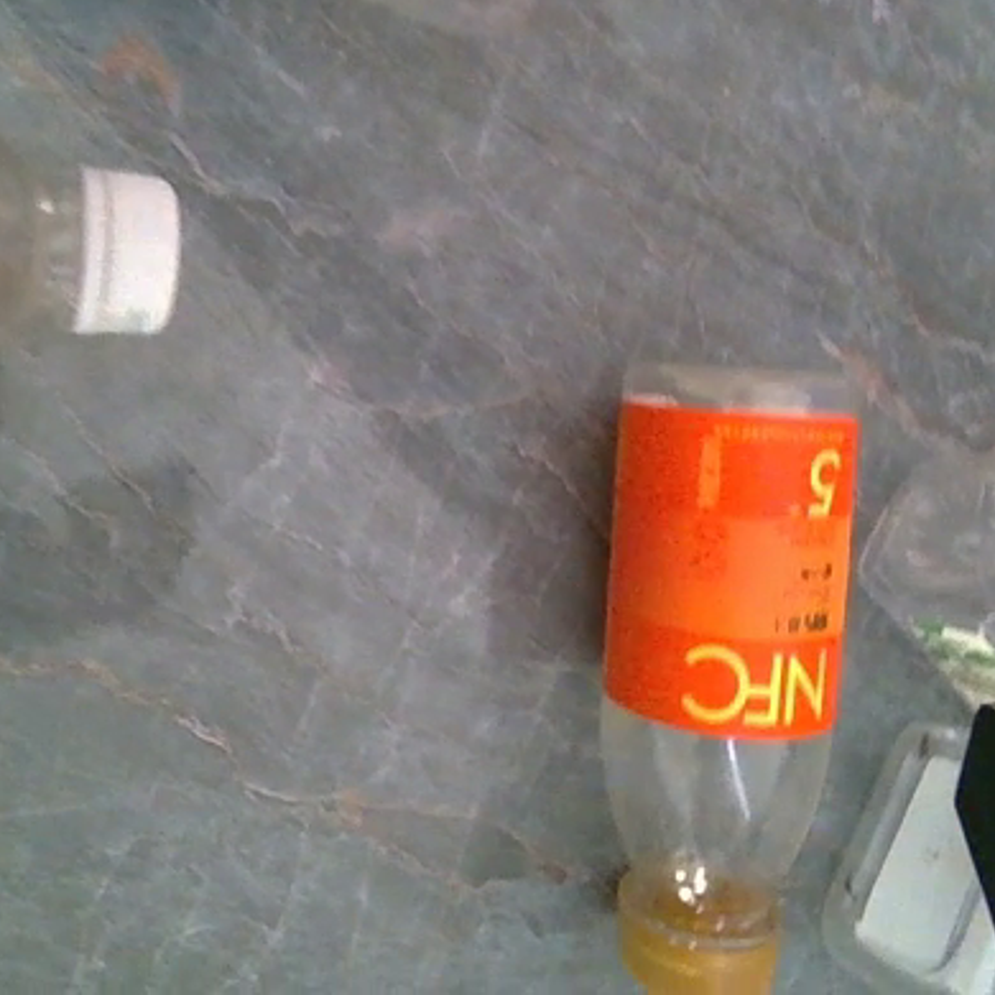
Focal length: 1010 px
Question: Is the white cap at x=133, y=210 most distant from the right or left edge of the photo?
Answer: right

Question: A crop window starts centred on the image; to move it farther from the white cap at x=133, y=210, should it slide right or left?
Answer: right

